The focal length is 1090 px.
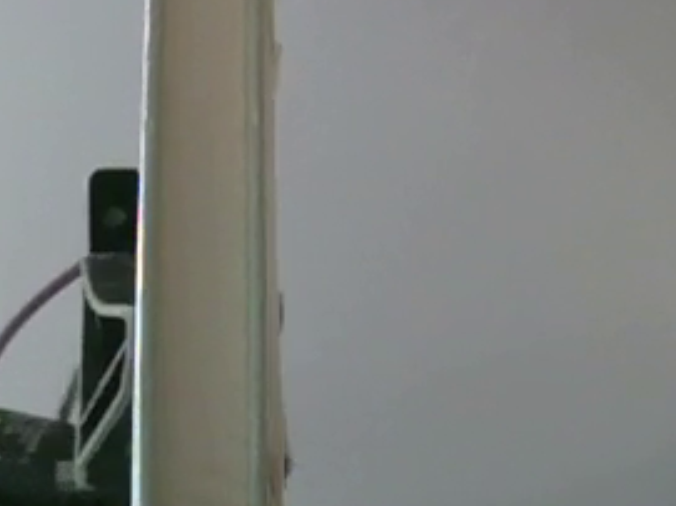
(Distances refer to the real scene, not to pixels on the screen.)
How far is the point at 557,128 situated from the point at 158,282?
1.961ft

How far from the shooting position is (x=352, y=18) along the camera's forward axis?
72.0cm

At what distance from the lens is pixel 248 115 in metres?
0.162

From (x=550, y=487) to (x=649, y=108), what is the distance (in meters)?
0.271

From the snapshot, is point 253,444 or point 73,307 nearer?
point 253,444

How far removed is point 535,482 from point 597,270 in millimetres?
159

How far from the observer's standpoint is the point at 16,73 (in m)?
0.755

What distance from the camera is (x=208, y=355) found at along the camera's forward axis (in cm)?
14.7

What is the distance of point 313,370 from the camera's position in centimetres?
78.0

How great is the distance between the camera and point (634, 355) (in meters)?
0.751

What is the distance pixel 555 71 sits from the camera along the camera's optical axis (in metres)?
0.713

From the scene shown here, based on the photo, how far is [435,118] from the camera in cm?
72.9

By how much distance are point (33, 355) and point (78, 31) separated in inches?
9.60

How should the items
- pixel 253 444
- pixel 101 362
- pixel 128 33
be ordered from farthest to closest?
1. pixel 128 33
2. pixel 101 362
3. pixel 253 444

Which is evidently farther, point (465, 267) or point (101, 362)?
point (465, 267)

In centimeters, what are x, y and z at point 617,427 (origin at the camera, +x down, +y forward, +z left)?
(12.0, 76.4, -18.9)

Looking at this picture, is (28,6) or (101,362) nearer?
(101,362)

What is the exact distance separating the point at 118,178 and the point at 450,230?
340 millimetres

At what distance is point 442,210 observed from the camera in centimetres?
74.2

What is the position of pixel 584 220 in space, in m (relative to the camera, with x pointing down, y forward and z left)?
(-0.021, 0.733, -0.160)

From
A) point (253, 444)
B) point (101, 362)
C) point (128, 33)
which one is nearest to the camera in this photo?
point (253, 444)

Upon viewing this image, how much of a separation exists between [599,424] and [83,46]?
17.47 inches

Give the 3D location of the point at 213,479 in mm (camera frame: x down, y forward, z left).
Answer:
(30, 139, 17)
